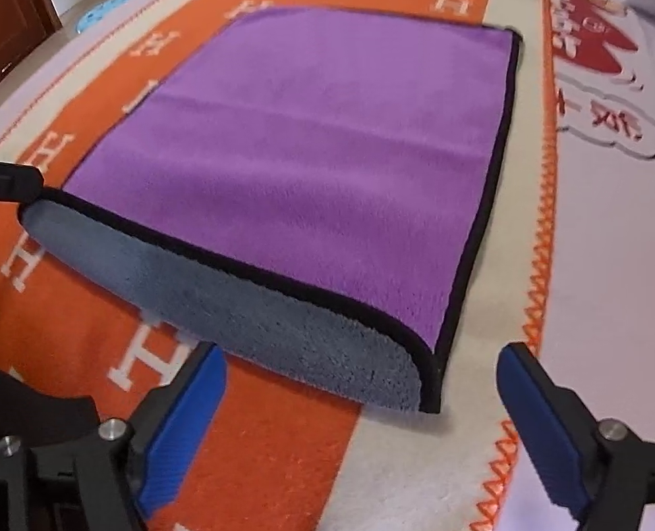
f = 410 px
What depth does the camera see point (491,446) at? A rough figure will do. The camera is 0.16 m from point (491,446).
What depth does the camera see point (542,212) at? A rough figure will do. The camera is 0.22 m from point (542,212).
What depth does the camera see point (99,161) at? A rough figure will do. The camera is 0.27 m from point (99,161).
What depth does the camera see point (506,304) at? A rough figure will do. The camera is 0.19 m from point (506,304).
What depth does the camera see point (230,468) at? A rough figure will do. The camera is 0.16 m from point (230,468).
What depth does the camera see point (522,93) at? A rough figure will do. The camera is 0.27 m from point (522,93).
